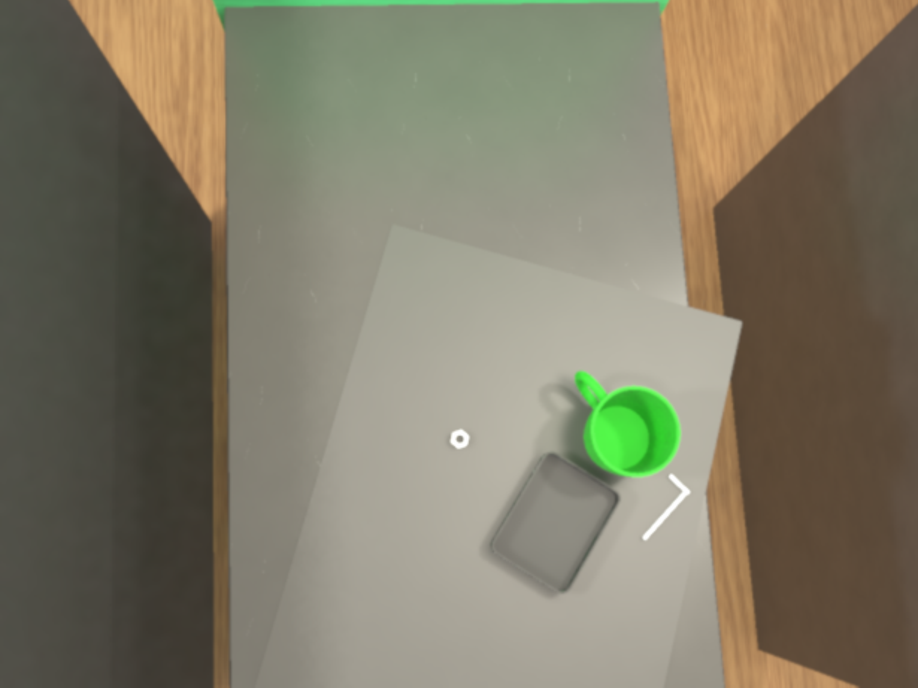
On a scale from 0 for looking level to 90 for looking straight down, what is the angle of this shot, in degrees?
79
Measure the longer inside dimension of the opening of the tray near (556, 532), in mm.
116
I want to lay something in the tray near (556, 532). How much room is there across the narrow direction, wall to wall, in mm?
88
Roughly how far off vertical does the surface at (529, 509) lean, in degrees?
90
